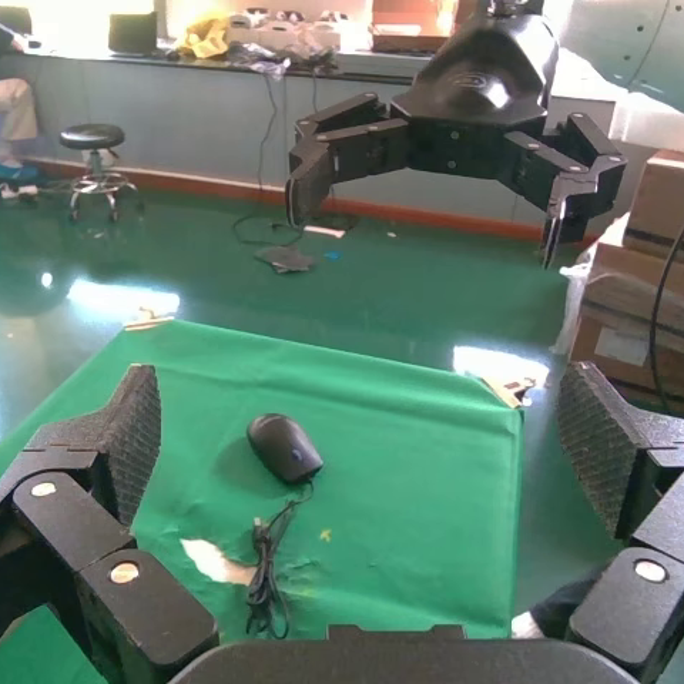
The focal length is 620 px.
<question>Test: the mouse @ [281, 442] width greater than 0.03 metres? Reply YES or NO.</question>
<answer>YES.</answer>
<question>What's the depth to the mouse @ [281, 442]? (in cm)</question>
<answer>Somewhere near 68.4 centimetres.</answer>
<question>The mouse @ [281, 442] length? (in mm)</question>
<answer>Best guess, 88 millimetres.</answer>
